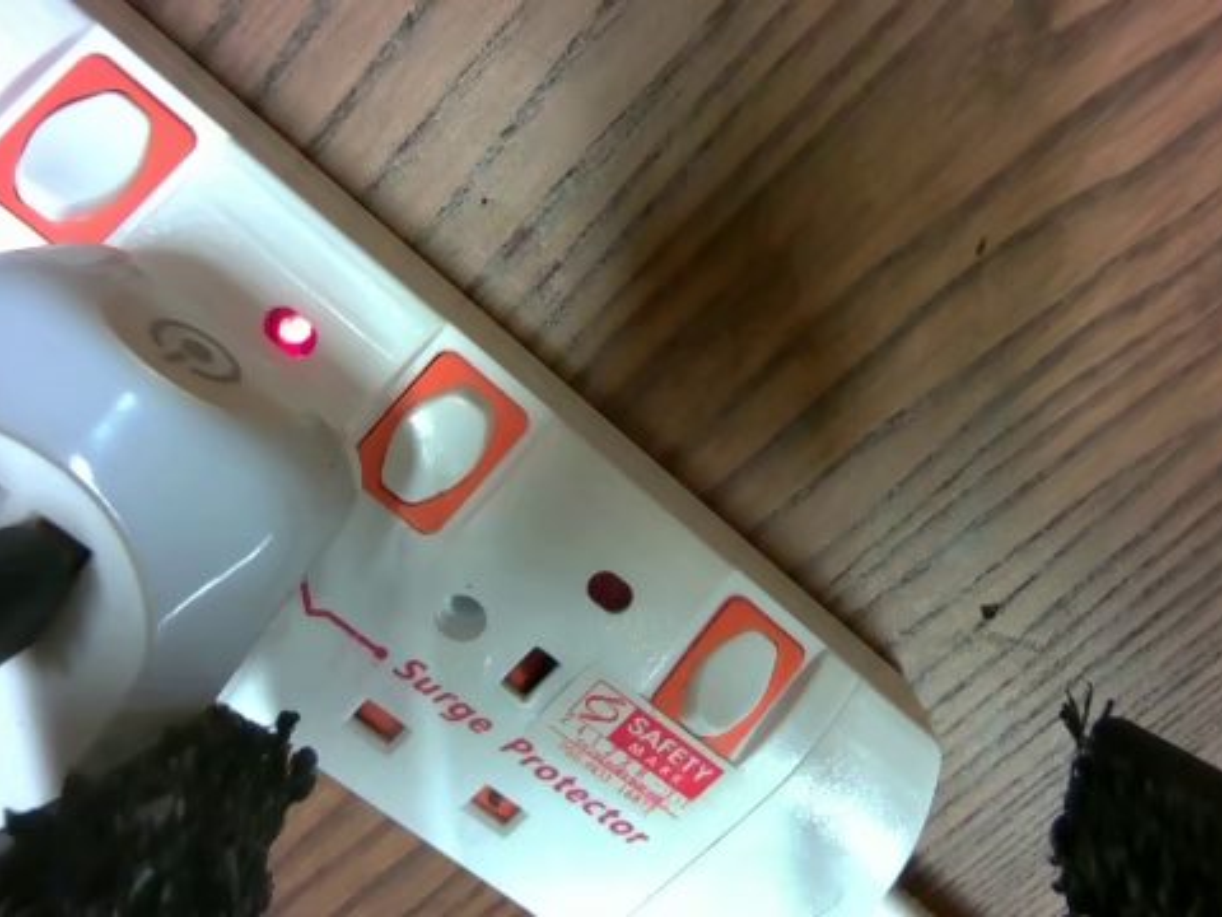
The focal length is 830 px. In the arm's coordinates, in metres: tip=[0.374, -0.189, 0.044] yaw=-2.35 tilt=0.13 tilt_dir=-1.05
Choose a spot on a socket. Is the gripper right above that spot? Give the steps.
Socket: pixel (548, 520)
Going straight down, the gripper lands at: (674, 642)
Gap right in the picture ~ -0.018 m
Gap up in the picture ~ 0.018 m
Picture right, in the arm's axes = (cos(yaw), sin(yaw)) = (cos(-2.35), sin(-2.35)) = (-0.703, -0.711)
Picture up, in the arm's axes = (-sin(yaw), cos(yaw)) = (0.711, -0.703)
Move = gap right * picture right + gap up * picture up = -0.018 * (-0.703, -0.711) + 0.018 * (0.711, -0.703) = (0.025, 0.000) m
New position = tip + move = (0.374, -0.189) + (0.025, 0.000) = (0.399, -0.189) m
Distance to move = sqrt(0.025**2 + 0.000**2) = 0.025 m
Lined up (within 0.02 m)? 0.025 >= 0.02, so no
